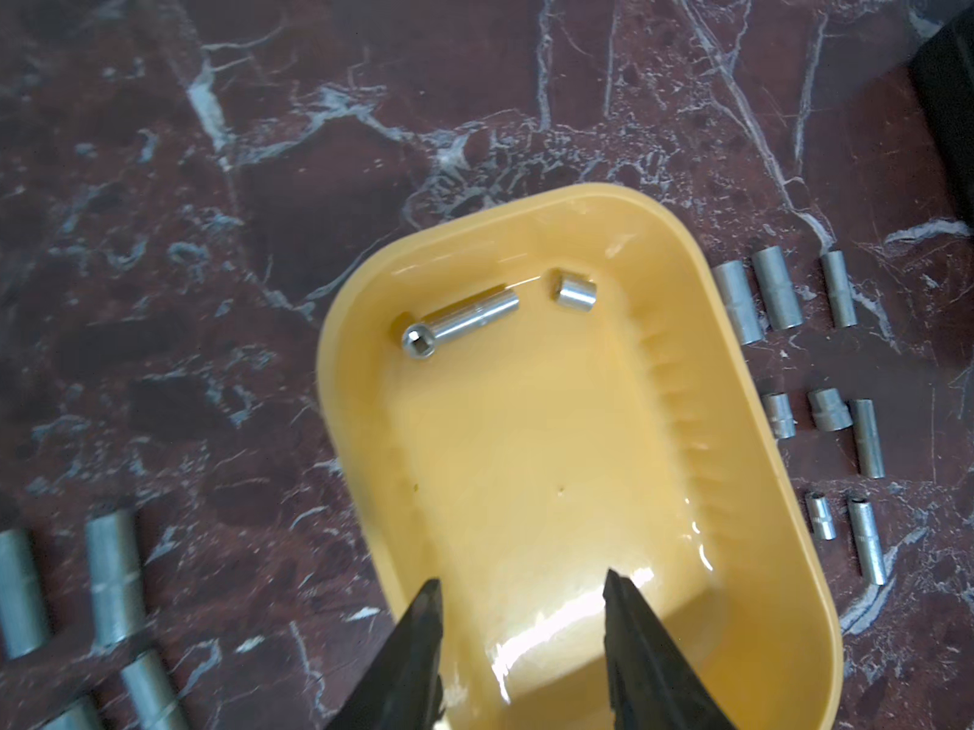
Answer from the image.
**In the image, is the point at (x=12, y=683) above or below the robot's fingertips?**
below

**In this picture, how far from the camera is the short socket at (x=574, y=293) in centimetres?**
21.9 centimetres

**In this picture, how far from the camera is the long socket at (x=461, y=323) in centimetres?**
20.9 centimetres

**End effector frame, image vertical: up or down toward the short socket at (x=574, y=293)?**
up

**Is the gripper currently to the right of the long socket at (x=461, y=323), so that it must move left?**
yes

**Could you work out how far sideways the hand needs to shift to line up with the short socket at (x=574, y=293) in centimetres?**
2.6 centimetres to the right

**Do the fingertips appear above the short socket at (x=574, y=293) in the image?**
no

